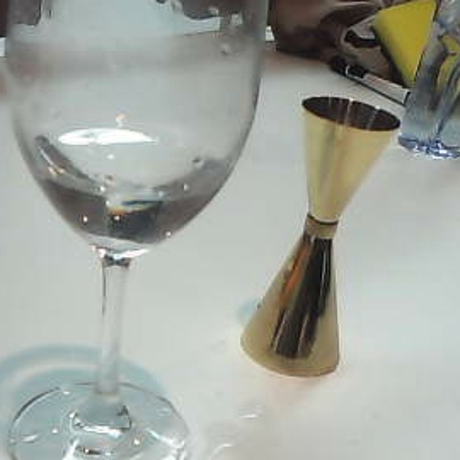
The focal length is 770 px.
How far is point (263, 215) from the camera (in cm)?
53.7
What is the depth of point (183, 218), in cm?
24.6
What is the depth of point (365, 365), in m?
0.40
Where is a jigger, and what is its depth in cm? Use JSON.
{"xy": [290, 336], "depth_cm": 37.9}
